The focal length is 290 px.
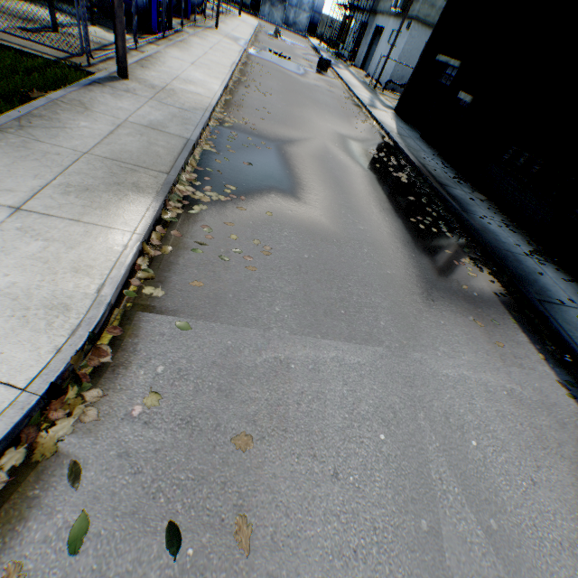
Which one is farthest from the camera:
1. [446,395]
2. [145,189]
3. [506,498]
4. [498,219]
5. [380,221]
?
[498,219]

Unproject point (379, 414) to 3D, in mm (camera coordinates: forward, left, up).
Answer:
(3391, -1065, -1478)

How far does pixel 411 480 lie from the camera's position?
2.97m

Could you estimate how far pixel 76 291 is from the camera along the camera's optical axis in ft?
10.2

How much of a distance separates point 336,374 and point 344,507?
134 cm

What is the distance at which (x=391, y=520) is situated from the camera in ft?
8.75

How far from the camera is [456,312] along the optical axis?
210 inches

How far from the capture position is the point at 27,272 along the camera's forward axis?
3088mm

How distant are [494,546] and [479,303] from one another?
4146mm

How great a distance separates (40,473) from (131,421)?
655mm

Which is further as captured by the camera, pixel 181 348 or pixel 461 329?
pixel 461 329

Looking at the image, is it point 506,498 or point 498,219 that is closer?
point 506,498

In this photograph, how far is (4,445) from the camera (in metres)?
2.18

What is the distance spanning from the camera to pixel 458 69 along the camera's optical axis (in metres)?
13.5

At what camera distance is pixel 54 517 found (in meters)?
2.05

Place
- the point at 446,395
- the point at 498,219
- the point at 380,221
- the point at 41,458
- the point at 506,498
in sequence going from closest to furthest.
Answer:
the point at 41,458 → the point at 506,498 → the point at 446,395 → the point at 380,221 → the point at 498,219

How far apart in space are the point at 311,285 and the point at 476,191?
9.99 m

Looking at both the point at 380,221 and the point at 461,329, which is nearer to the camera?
the point at 461,329

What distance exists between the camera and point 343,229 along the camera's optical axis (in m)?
6.24

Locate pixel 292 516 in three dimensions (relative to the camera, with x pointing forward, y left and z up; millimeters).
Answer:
(2469, -27, -1940)

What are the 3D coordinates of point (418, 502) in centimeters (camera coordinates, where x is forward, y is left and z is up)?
(285, -128, -210)

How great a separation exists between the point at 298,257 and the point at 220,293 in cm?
167

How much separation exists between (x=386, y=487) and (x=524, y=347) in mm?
4136
